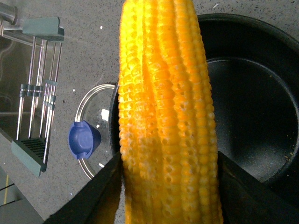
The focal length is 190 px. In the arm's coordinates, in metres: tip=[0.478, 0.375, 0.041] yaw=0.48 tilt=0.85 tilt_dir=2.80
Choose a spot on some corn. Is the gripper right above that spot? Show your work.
Corn: pixel (166, 117)
Where the gripper would land: (164, 155)
Offset right in the picture ~ 0.013 m
Offset up in the picture ~ 0.019 m
Picture right, in the arm's axes = (cos(yaw), sin(yaw)) = (cos(0.48), sin(0.48)) = (0.887, 0.462)
Picture up, in the arm's axes = (-sin(yaw), cos(yaw)) = (-0.462, 0.887)
Move = offset right * picture right + offset up * picture up = 0.013 * (0.887, 0.462) + 0.019 * (-0.462, 0.887) = (0.003, 0.023) m
New position = tip + move = (0.478, 0.375) + (0.003, 0.023) = (0.481, 0.398) m
Length of the move = sqrt(0.003**2 + 0.023**2) = 0.023 m
Lined up (within 0.02 m)? 0.023 >= 0.02, so no
